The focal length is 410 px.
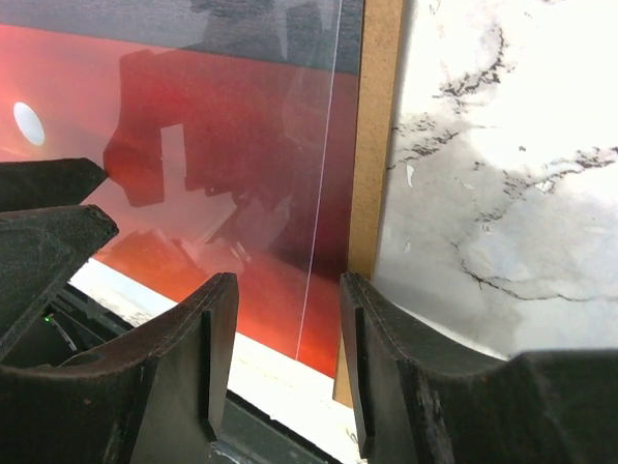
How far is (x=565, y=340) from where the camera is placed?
0.12 metres

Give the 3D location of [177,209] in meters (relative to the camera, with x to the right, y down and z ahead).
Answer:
(-0.061, -0.010, 0.188)

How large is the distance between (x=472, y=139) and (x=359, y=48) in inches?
1.56

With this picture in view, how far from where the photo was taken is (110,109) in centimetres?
18.0

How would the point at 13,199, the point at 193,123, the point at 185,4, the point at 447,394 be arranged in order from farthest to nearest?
1. the point at 13,199
2. the point at 193,123
3. the point at 185,4
4. the point at 447,394

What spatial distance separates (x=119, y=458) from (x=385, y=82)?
0.344ft

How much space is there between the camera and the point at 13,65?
0.672ft

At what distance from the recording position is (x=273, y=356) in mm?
203

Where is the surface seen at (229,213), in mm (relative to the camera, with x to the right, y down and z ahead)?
(-34, -8, 171)

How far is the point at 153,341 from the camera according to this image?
0.277 feet

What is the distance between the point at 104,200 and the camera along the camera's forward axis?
0.22 m

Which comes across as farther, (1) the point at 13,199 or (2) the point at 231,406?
(2) the point at 231,406

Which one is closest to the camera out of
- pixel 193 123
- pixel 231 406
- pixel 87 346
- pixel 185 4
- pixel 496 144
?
pixel 496 144

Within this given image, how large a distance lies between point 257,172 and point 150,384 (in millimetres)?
99

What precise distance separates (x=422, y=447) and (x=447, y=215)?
77 millimetres

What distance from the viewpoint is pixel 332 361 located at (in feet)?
0.59

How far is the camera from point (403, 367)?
67mm

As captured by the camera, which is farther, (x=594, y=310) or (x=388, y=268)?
(x=388, y=268)

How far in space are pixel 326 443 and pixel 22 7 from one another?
26.0 cm

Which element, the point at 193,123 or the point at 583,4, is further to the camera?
the point at 193,123

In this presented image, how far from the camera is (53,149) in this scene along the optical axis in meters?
0.22

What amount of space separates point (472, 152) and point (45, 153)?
0.23 meters

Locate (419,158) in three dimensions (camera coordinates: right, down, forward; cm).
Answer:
(3.3, -2.2, 12.0)
